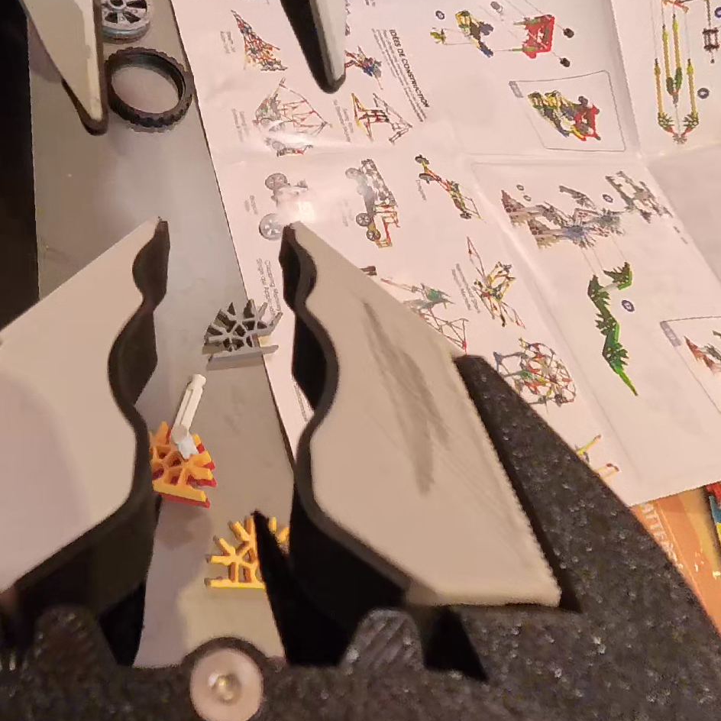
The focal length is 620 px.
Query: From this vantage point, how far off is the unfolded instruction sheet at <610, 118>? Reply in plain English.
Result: 0.423 m.
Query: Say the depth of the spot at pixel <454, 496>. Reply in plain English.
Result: Roughly 0.079 m from the viewpoint.
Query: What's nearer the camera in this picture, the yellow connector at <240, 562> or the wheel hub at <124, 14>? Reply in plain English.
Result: The closer one is the yellow connector.
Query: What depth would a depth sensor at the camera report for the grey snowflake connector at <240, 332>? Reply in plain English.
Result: Looks like 0.252 m.
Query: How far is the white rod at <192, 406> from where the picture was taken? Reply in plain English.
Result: Looks like 0.228 m.
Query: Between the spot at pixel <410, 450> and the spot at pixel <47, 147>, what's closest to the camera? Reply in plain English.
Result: Closer: the spot at pixel <410, 450>
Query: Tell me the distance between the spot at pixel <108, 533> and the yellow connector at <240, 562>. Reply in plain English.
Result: The distance is about 0.162 m.
